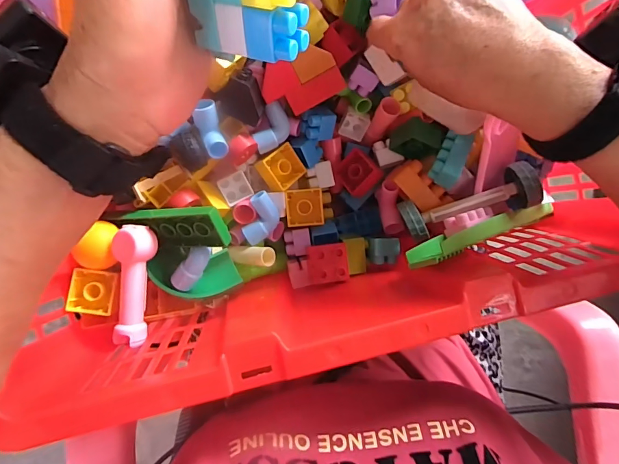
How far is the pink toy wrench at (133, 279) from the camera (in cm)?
29.2
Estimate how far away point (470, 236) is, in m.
0.304
